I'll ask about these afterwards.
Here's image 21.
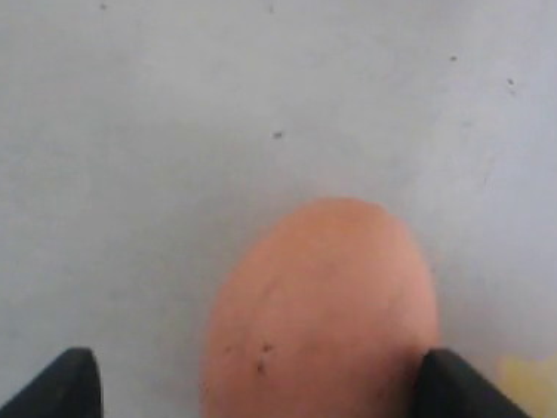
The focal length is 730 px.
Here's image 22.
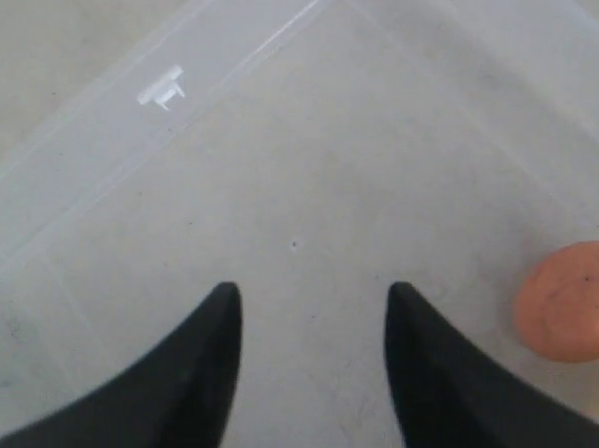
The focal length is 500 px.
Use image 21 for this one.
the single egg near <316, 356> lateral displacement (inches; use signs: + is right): 0.3
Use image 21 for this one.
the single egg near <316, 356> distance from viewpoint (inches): 4.6
